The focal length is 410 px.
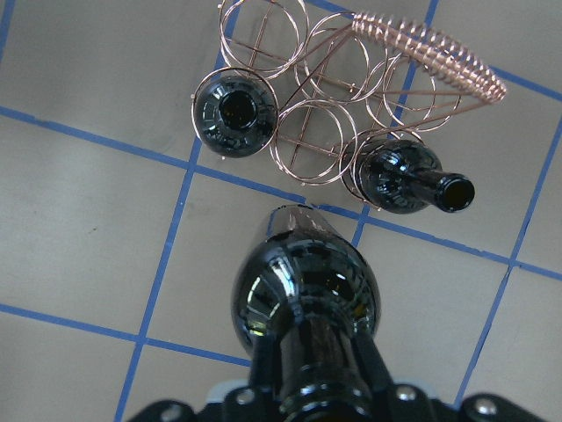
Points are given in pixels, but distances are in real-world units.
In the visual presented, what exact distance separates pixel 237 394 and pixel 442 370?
0.584 metres

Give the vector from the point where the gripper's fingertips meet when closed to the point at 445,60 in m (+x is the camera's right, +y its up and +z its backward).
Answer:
(0.070, 0.135, -0.046)

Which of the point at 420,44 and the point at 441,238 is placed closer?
the point at 420,44

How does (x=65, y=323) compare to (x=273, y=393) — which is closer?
(x=273, y=393)

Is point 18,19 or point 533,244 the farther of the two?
point 533,244

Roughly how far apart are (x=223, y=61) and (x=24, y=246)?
0.338 meters

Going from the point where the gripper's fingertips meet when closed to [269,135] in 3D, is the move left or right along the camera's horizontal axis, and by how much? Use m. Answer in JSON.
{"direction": "left", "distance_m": 0.026}

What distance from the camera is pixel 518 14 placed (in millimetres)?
533

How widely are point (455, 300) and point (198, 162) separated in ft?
1.354

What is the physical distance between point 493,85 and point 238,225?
1.216ft

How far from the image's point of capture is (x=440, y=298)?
0.586m

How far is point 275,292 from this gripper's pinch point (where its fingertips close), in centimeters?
3.4

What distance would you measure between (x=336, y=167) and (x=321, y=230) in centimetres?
33.2

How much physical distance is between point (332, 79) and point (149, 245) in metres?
0.315

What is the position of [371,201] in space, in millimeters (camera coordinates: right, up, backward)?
(85, 7, -402)

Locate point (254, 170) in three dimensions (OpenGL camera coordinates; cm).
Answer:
(-4.1, 4.8, -52.4)

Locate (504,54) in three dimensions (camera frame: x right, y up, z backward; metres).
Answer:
(0.291, 0.205, -0.540)

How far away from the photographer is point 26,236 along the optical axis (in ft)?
1.649

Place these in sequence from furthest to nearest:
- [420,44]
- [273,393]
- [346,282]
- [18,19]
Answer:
[18,19] > [420,44] > [346,282] > [273,393]

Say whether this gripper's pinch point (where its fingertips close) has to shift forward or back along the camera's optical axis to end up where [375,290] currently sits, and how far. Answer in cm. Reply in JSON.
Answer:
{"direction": "forward", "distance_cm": 3.6}

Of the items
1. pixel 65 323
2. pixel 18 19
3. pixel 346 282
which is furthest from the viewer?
pixel 65 323

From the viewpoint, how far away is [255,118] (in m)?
0.267

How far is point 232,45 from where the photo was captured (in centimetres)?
49.6

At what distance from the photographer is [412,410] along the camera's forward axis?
105 millimetres

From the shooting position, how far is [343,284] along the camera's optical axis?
18.0 cm

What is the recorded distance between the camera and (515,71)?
1.790 ft

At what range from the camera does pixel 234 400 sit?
0.111 metres
